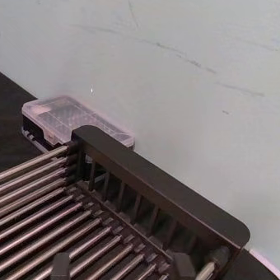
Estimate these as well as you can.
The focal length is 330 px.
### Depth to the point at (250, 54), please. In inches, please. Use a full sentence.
In camera coordinates, the point at (250, 54) has a depth of 12.7 inches.

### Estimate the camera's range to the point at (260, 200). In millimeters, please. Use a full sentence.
The estimated depth of the point at (260, 200) from the camera is 357 millimeters.

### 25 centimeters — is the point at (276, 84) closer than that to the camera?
no

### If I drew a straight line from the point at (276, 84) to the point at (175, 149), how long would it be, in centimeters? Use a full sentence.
The point at (175, 149) lies at a distance from the point at (276, 84) of about 14.5 centimeters.

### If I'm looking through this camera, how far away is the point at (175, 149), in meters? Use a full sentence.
Seen from the camera, the point at (175, 149) lies at a depth of 0.418 meters.

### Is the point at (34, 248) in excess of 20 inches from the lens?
no

